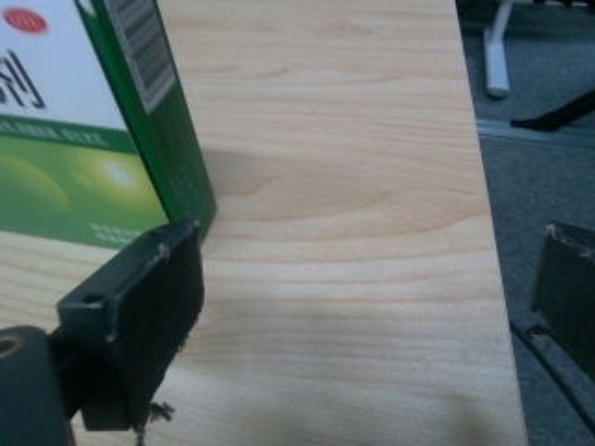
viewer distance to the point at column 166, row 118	126 millimeters
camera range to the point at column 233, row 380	123 millimeters
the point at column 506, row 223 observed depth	980 millimeters
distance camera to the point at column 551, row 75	1444 millimeters
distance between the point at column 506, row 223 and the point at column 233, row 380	1017 millimeters
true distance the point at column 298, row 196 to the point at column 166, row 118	67 millimeters
